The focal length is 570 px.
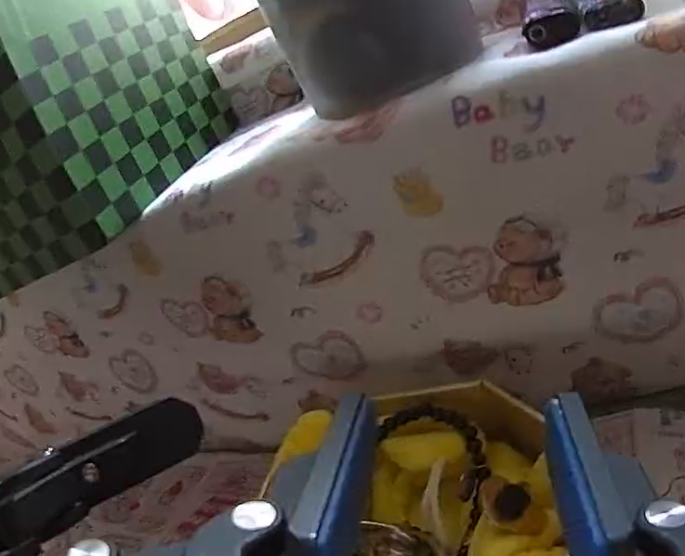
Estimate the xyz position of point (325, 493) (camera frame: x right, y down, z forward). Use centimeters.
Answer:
(-0.4, 3.5, 8.9)

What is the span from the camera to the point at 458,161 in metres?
0.181

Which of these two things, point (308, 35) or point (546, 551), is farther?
point (308, 35)

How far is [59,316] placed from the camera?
29.9 centimetres

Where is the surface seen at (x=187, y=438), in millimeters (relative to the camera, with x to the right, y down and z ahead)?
(-47, 46, 158)

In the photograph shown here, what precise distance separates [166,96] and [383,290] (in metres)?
0.150

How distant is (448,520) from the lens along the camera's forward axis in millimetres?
180

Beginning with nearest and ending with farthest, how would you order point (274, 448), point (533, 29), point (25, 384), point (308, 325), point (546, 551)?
point (546, 551) < point (533, 29) < point (308, 325) < point (274, 448) < point (25, 384)

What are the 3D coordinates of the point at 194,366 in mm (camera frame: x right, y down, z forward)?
(-77, 45, 284)

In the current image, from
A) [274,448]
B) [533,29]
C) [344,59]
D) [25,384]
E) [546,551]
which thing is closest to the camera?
[546,551]

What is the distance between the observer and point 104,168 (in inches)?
8.88

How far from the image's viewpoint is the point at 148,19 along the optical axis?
26.1 centimetres

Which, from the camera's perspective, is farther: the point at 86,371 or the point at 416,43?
the point at 86,371

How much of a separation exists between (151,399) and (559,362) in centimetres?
22.7

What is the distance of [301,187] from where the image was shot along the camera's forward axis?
0.206m

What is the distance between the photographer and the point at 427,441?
19.9 centimetres

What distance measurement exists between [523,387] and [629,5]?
157mm

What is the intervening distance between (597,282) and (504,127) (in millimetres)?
67

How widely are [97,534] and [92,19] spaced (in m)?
0.277

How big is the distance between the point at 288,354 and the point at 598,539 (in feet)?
0.643

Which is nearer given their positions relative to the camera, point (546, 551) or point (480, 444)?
point (546, 551)

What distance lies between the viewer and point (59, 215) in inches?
8.73

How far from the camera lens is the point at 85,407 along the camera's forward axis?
35.0cm
